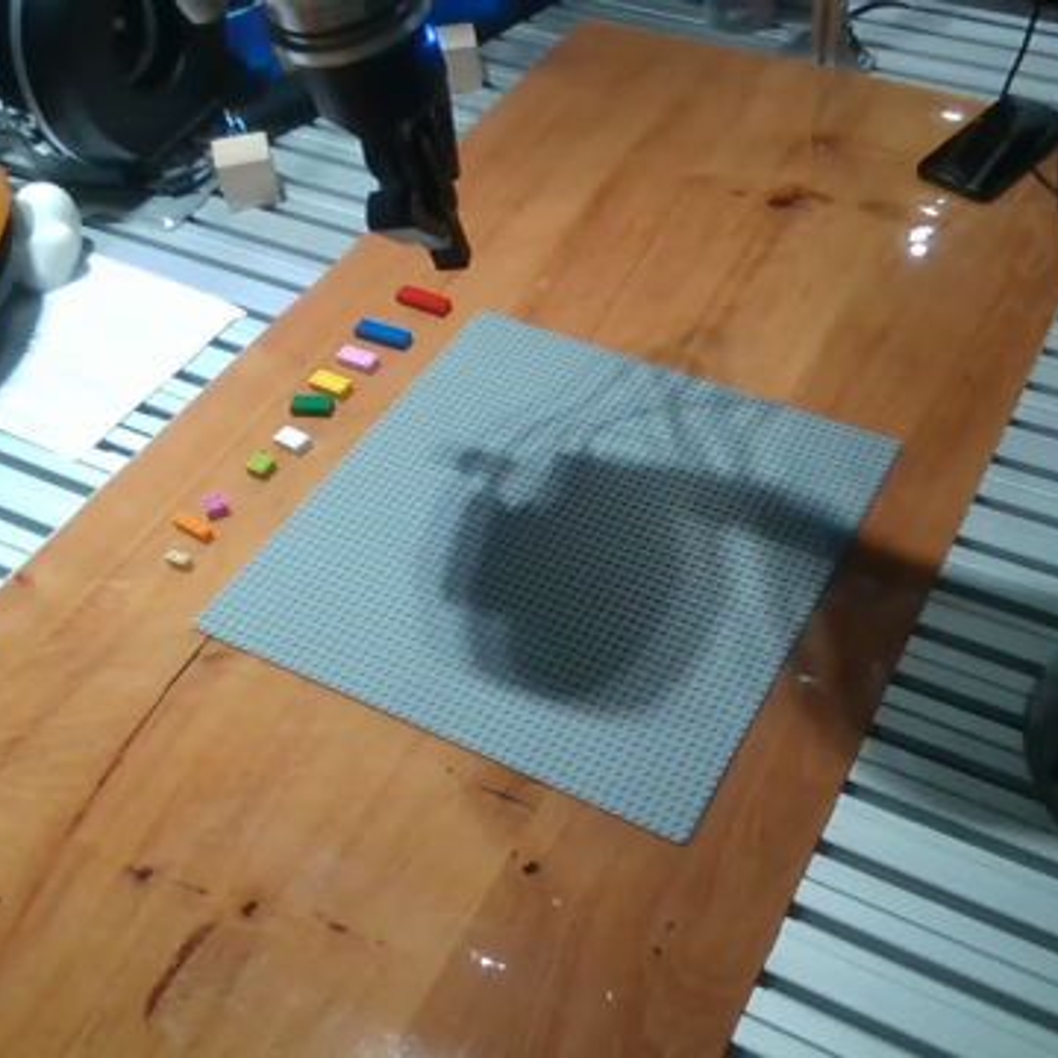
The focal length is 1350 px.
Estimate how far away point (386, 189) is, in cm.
74.4
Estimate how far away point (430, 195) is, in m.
0.784
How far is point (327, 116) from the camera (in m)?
0.731
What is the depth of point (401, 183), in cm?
76.5
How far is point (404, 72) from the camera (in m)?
0.707
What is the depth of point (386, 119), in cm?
72.1
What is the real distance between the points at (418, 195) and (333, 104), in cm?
8.2
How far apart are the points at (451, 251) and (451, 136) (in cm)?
6.8
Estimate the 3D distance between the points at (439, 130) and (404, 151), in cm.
4.6
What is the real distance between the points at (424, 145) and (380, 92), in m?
0.051
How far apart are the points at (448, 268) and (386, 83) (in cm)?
14.7
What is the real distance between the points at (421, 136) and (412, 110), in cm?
3.1
